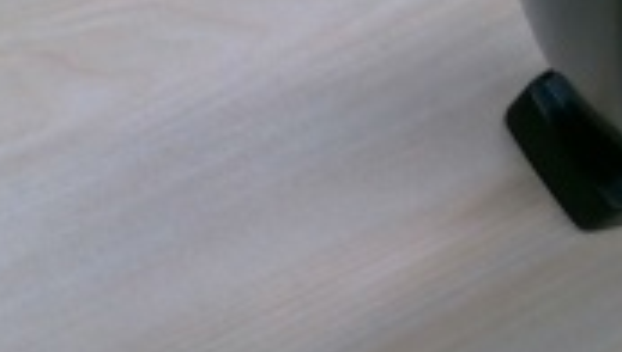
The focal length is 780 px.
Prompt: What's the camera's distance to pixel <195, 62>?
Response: Approx. 9.1 inches.

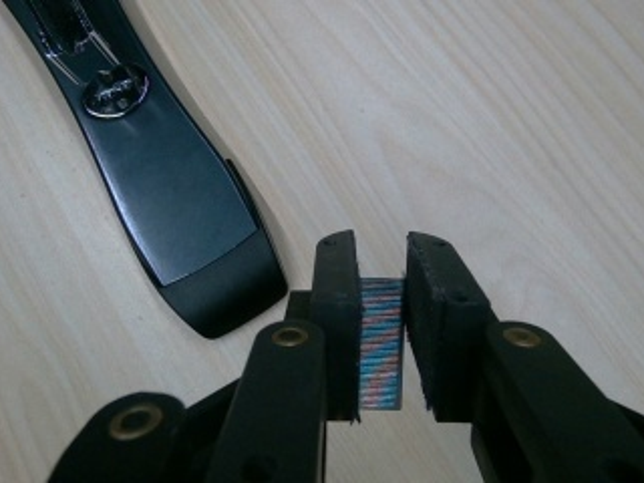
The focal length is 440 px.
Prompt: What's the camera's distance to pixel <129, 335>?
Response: Approx. 7.2 inches.

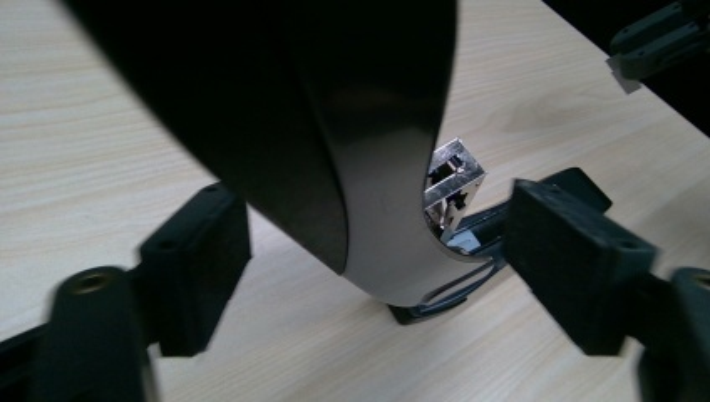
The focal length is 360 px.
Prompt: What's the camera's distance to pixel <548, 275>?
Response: Approx. 3.4 inches.

